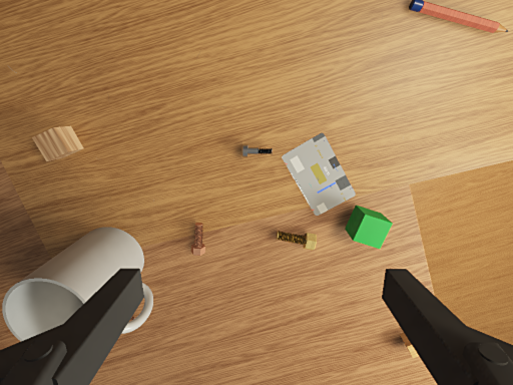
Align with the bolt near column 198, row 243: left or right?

left

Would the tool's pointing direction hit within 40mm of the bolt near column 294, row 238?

no

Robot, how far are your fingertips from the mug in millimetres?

247mm

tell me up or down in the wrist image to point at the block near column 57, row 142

up

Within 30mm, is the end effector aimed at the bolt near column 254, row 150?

yes

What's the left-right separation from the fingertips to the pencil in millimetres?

right by 189mm

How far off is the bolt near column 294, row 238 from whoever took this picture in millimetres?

341mm

